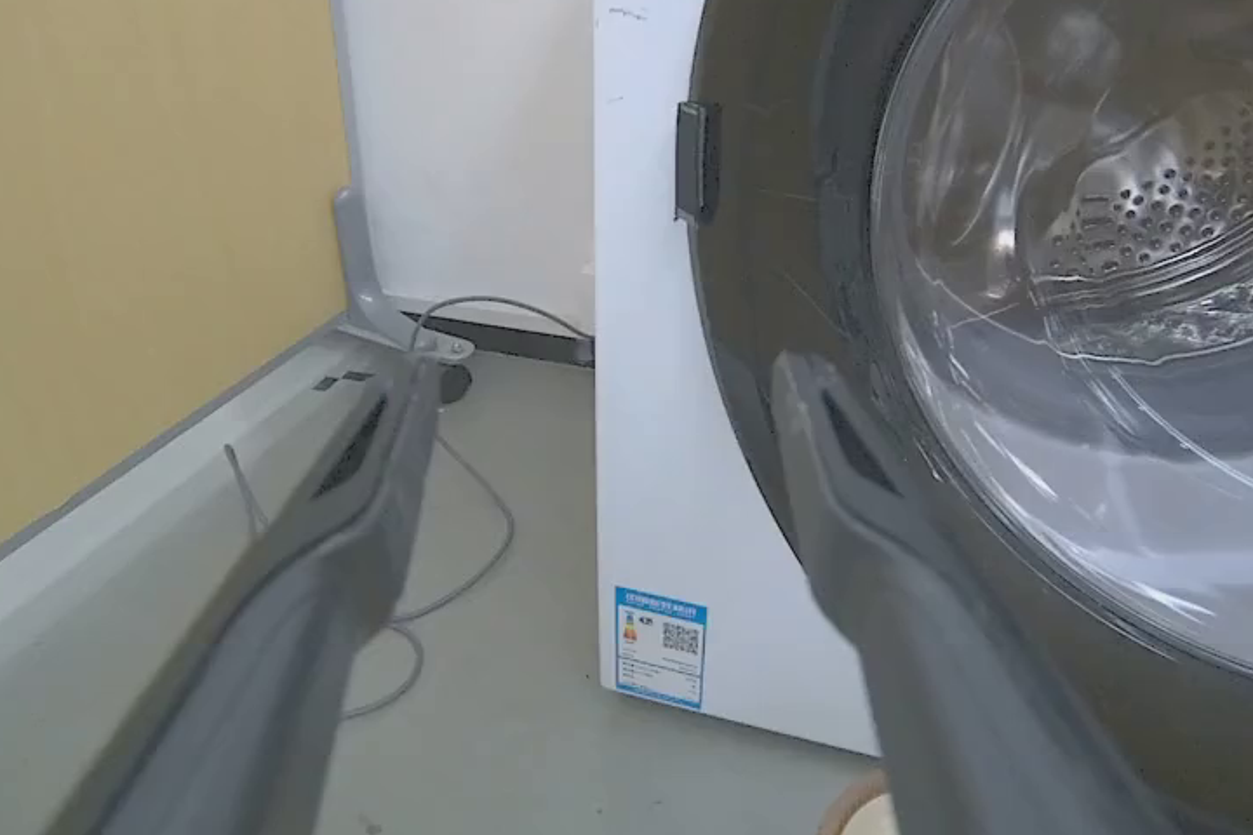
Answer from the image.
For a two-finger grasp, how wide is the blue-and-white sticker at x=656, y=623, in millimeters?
68 mm
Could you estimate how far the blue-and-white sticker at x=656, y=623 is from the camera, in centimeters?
62.2 cm
